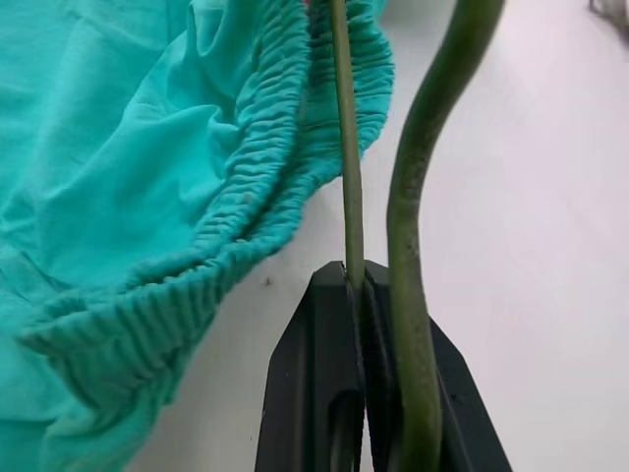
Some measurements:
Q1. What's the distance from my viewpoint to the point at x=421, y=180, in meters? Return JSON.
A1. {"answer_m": 0.060}

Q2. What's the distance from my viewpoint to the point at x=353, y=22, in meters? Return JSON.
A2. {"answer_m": 0.088}

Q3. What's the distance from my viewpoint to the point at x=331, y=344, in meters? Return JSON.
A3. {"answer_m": 0.065}

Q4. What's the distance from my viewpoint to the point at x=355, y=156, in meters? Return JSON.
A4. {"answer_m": 0.078}

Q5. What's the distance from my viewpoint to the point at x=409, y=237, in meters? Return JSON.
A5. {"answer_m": 0.061}

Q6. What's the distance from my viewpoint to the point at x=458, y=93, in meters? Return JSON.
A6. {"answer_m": 0.060}

